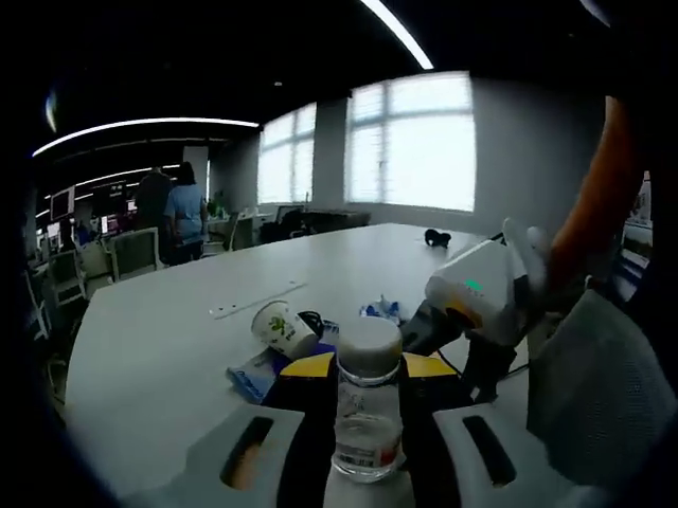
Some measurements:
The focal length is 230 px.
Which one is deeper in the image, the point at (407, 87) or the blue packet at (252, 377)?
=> The point at (407, 87)
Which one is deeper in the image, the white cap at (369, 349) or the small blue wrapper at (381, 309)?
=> The small blue wrapper
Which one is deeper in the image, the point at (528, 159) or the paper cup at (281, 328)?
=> The point at (528, 159)
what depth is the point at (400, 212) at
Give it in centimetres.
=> Approximately 268.9 centimetres
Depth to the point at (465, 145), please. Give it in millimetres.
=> Approximately 2098 millimetres
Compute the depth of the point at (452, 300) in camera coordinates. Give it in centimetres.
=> Approximately 12.3 centimetres
